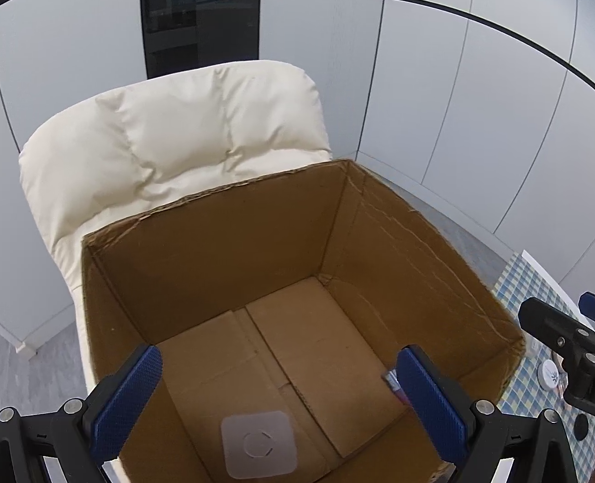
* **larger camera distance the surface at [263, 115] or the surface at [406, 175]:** surface at [406, 175]
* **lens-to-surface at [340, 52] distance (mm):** 999
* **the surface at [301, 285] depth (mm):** 440
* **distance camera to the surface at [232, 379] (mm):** 318
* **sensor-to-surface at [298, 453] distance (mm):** 259
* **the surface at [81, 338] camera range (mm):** 234
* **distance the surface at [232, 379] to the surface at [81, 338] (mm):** 196
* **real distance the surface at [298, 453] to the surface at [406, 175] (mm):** 1445
